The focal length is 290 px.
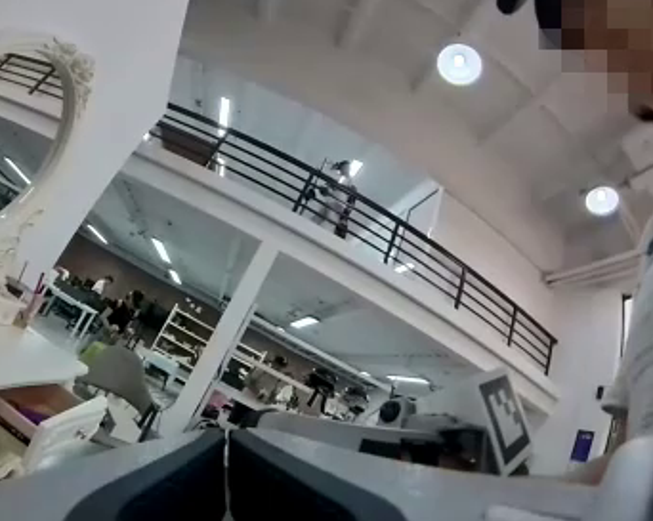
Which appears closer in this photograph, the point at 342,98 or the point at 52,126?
the point at 52,126

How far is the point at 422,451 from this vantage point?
152 mm

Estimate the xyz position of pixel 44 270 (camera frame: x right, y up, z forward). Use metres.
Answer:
(-1.116, -0.011, 0.801)

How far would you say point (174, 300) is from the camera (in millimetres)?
5161

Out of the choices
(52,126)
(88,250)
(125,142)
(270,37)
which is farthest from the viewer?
(88,250)

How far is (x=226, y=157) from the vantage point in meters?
3.495

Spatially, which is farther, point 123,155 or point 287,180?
point 287,180

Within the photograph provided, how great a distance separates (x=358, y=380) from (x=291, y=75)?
14.860ft

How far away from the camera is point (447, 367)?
4.723m

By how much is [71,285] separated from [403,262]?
6.116m

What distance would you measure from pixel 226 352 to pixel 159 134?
9.582ft

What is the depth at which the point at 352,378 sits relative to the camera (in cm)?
355.2

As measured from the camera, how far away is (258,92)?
441.9 cm

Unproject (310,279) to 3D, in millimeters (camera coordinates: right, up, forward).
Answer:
(-197, -239, 3704)

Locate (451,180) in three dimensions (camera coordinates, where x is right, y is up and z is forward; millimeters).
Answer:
(2120, 1330, 4969)

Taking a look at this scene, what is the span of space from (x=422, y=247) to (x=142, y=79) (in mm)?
4074

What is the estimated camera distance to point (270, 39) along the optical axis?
13.234 feet

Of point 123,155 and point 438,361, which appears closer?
point 123,155

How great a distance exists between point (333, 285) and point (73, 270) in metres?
5.280

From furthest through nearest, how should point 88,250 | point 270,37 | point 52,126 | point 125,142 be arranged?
point 88,250 > point 270,37 > point 52,126 > point 125,142

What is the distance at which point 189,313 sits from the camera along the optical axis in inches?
204.01

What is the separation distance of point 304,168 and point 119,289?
4.311 metres

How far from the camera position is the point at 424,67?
168.14 inches
